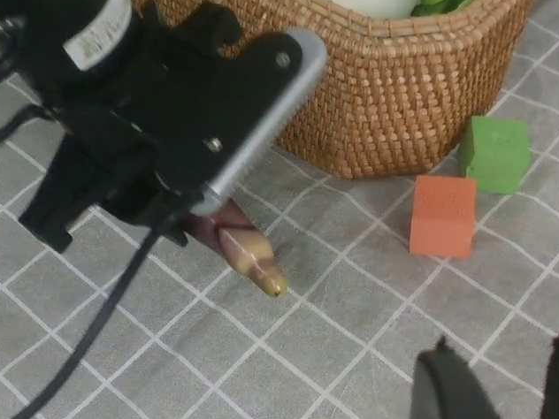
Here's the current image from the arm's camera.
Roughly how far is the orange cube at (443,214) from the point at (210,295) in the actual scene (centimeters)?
14.8 cm
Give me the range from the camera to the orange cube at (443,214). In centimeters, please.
49.5 cm
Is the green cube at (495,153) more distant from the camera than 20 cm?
Yep
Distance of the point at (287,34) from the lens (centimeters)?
33.2 cm
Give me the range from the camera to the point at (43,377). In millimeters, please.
449 mm
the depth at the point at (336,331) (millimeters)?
478 mm
